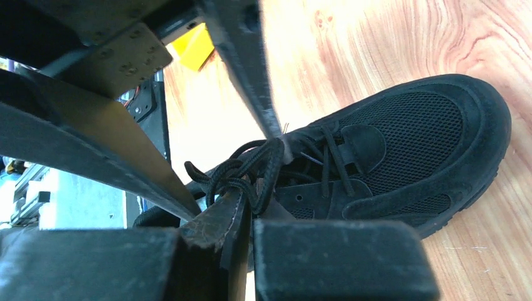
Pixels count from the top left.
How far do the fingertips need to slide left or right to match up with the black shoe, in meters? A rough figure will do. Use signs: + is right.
+0.08
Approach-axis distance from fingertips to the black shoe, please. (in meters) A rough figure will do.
0.01
